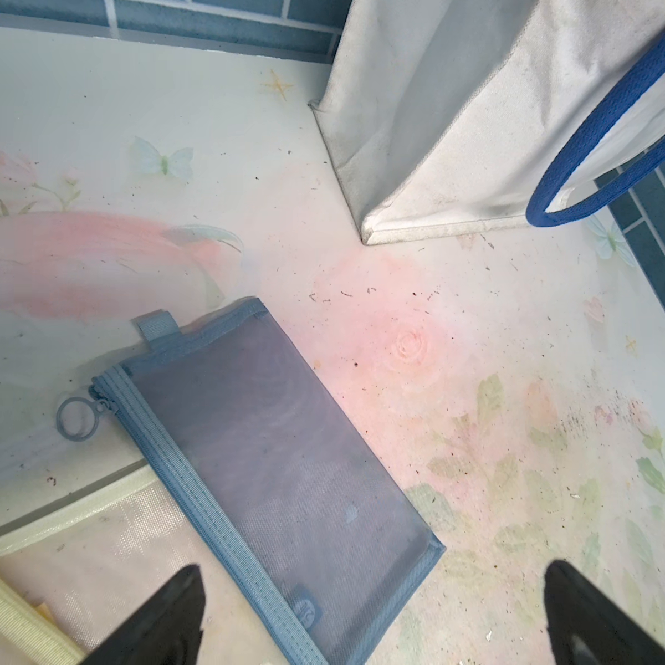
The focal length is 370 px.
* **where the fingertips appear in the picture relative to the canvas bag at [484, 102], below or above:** Below.
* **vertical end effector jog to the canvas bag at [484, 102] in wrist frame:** Up: 117 millimetres.
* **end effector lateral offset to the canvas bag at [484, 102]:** Right: 71 millimetres.
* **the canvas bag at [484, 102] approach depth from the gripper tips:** 224 millimetres.
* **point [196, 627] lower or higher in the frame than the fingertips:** Lower.
